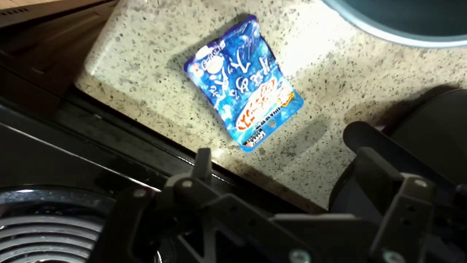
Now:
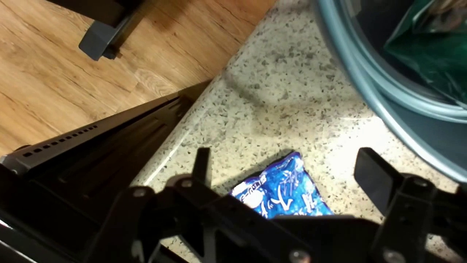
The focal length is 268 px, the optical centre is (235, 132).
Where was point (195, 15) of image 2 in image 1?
out of view
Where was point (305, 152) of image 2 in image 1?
[261, 17]
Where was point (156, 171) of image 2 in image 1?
[112, 41]
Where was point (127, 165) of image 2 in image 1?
[76, 51]
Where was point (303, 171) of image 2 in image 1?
[260, 37]
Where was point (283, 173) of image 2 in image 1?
[241, 38]
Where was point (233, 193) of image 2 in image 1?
[194, 59]
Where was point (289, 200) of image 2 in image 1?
[248, 63]
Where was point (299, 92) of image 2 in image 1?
out of view
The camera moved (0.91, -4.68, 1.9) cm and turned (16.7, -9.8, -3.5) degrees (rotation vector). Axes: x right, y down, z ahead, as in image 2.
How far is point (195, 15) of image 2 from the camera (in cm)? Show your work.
In image 1: out of view, so can't triangulate
Depth ≈ 100.6 cm
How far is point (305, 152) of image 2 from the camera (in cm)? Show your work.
In image 1: (261, 17)
Lens distortion: small
With the camera's turn undone = (261, 17) rotated by (-16.7, 9.8, 3.5) degrees = (309, 102)
Parallax in y = 102 − 152 = -50 px
Pixels from centre = 102 − 132 = -30 px
Depth = (focal length × move down − pixels from centre × move ahead) ÷ parallax = (268 × (-4.68) − (-30) × 1.9) ÷ (-50) = (-1254.24 − (-57)) ÷ (-50) = -1197.24 ÷ (-50) = 23.9 cm
